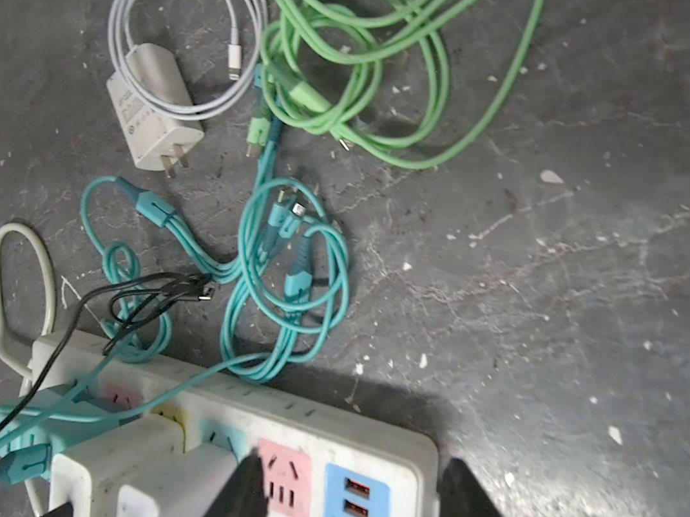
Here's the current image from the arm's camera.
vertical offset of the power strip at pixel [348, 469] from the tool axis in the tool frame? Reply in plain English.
It's 9.9 cm down.
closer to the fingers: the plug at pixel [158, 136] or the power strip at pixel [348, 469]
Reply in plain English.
Pretty sure it's the power strip.
